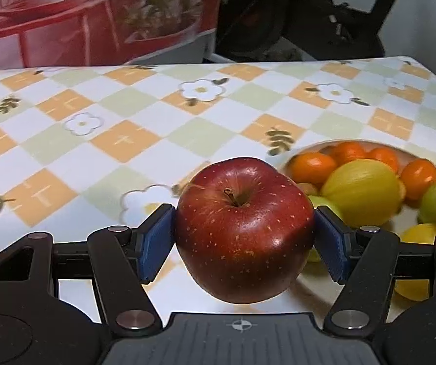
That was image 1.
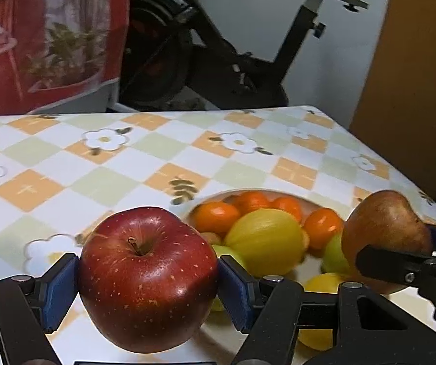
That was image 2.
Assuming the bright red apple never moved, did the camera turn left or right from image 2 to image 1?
Left.
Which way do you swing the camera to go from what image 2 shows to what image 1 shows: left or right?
Left.
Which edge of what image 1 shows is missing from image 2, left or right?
Left.
